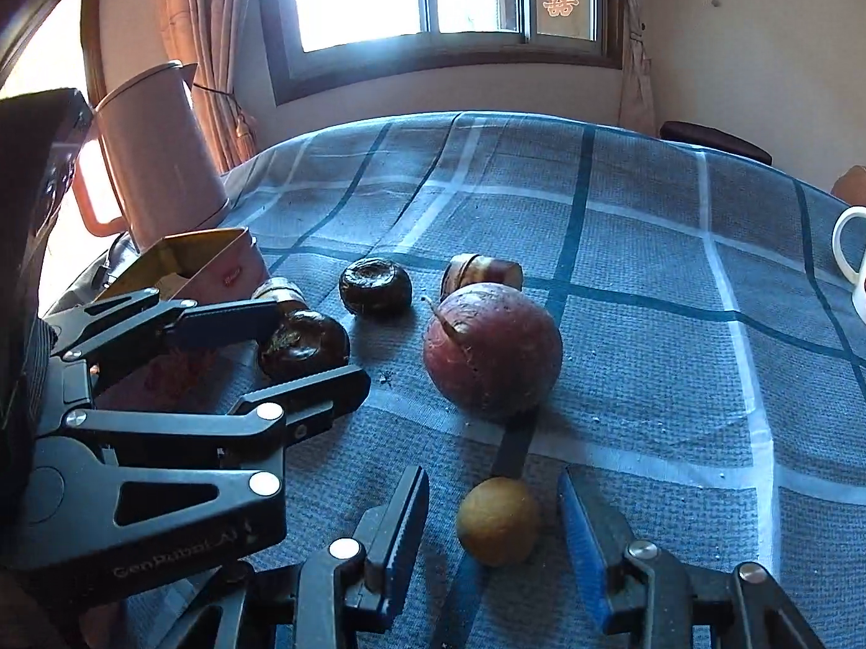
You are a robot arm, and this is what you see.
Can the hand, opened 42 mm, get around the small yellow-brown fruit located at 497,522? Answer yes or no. yes
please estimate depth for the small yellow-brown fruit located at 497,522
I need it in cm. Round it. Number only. 10
